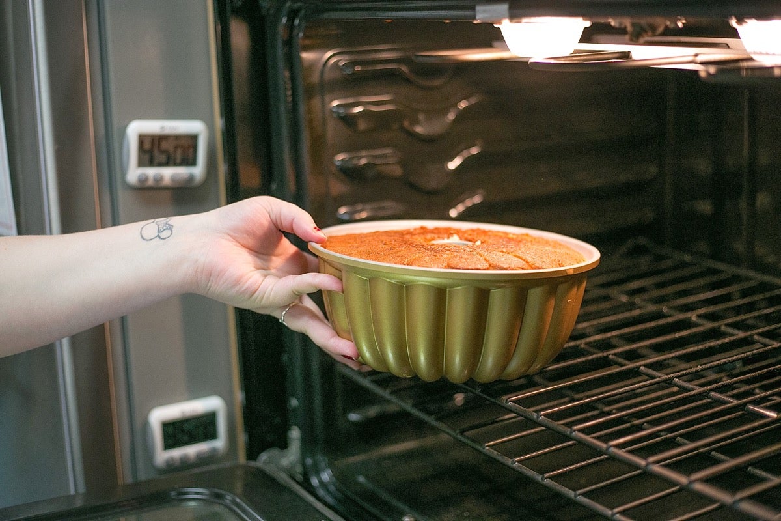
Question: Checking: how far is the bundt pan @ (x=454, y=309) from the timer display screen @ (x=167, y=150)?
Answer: Approximately 1.3 ft

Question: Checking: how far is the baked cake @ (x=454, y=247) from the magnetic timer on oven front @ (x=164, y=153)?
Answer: Approximately 1.2 ft

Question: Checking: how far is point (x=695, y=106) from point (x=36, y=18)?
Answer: Approximately 2.4 ft

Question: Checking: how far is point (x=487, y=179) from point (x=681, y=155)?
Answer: Approximately 0.8 ft

